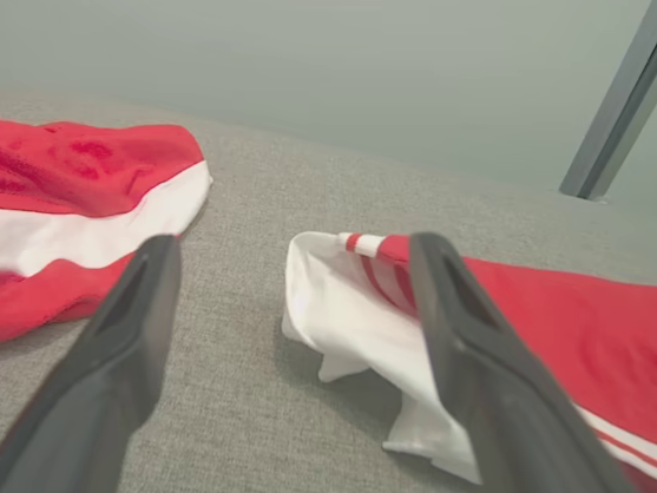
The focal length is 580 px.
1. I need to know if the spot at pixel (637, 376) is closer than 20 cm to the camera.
No
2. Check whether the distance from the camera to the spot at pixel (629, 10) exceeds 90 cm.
No
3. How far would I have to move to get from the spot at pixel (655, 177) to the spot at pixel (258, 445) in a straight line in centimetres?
68.9 cm
